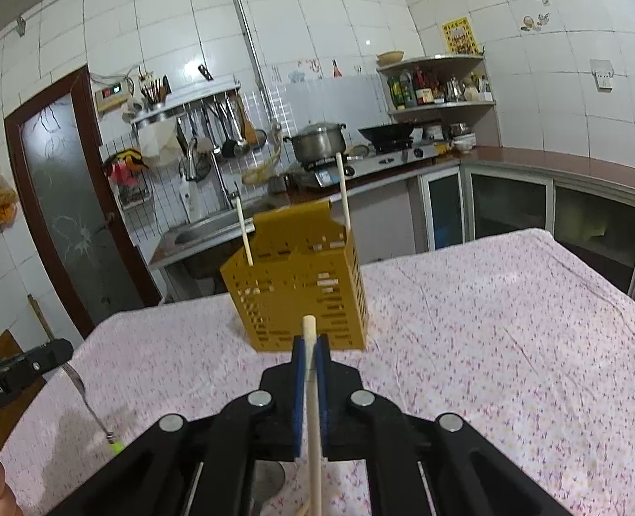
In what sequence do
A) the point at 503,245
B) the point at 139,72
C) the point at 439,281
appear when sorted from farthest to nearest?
1. the point at 139,72
2. the point at 503,245
3. the point at 439,281

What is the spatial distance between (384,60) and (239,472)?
2.037 metres

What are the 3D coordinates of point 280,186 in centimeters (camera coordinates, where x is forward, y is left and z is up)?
(145.3, 18.8, 37.3)

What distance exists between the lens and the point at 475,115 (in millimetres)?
1574

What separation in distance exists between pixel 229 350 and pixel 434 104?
1755mm

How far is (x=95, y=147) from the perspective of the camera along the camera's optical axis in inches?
42.87

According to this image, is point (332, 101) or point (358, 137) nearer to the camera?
point (332, 101)

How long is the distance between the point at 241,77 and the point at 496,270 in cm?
153.2

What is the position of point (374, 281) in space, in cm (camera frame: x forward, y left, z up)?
(45.3, -9.1, -3.7)

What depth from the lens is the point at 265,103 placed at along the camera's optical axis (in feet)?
4.570

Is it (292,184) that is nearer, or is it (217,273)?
(217,273)

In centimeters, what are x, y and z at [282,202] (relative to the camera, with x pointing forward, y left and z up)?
(118.2, 14.4, 23.4)

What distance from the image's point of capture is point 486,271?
391 millimetres

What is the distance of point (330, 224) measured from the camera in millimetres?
350

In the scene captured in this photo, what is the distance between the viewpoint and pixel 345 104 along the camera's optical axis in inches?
62.58

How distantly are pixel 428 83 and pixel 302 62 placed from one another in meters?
0.798

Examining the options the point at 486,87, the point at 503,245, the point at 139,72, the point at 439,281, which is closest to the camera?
the point at 439,281

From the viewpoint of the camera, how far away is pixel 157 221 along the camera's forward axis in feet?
4.436

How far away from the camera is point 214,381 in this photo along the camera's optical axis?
32.5 centimetres

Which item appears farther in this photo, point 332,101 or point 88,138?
point 332,101

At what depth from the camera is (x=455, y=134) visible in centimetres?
165.5

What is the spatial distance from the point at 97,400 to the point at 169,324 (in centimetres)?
21.3

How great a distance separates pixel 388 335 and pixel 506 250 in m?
0.281
